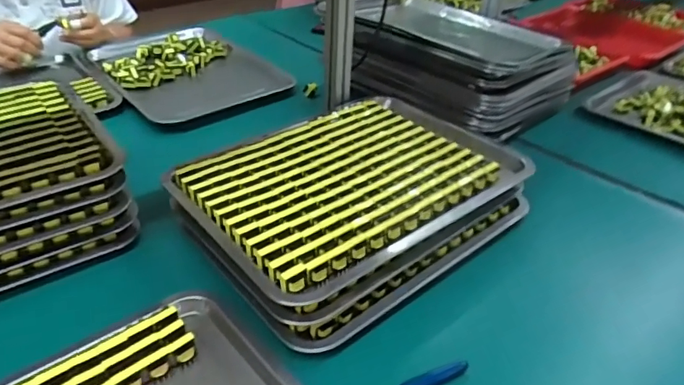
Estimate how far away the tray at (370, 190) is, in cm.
59.7
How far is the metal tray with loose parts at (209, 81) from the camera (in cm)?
97.8
